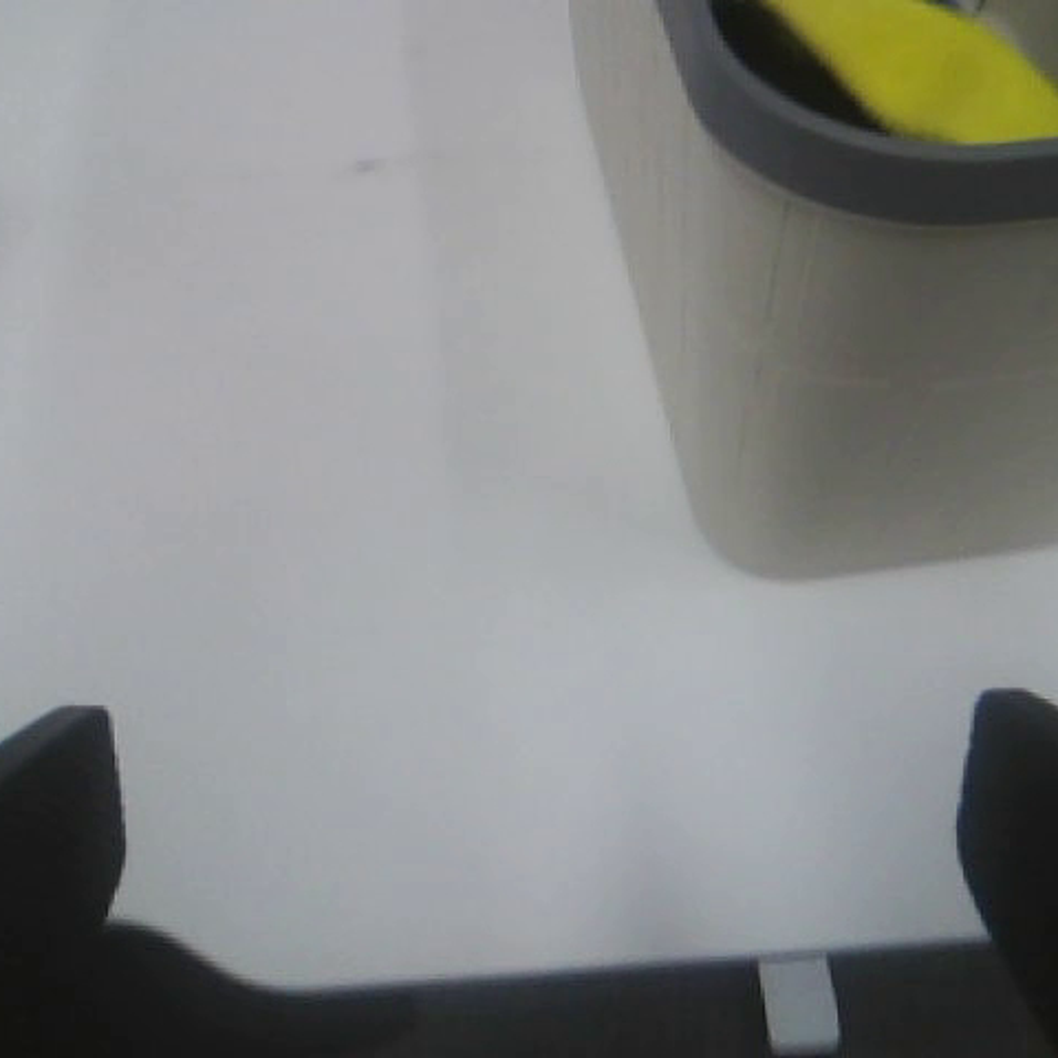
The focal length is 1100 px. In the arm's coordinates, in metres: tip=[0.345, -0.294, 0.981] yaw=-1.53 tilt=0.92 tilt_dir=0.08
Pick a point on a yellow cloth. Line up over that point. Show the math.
Yellow cloth: at (907, 67)
Going straight down, the gripper lands at: (558, 1030)
Error right in the image ~ 0.109 m
Error up in the image ~ 0.243 m
Image right, in the arm's axes = (cos(yaw), sin(yaw)) = (cos(-1.53), sin(-1.53)) = (0.041, -0.999)
Image up, in the arm's axes = (-sin(yaw), cos(yaw)) = (0.999, 0.041)
Move = error right * image right + error up * image up = 0.109 * (0.041, -0.999) + 0.243 * (0.999, 0.041) = (0.247, -0.099) m
Goal = tip + move = (0.345, -0.294) + (0.247, -0.099) = (0.592, -0.393) m
Length of the move = sqrt(0.247**2 + (-0.099)**2) = 0.266 m
Lined up already (within 0.02 m)? 0.266 >= 0.02, so no
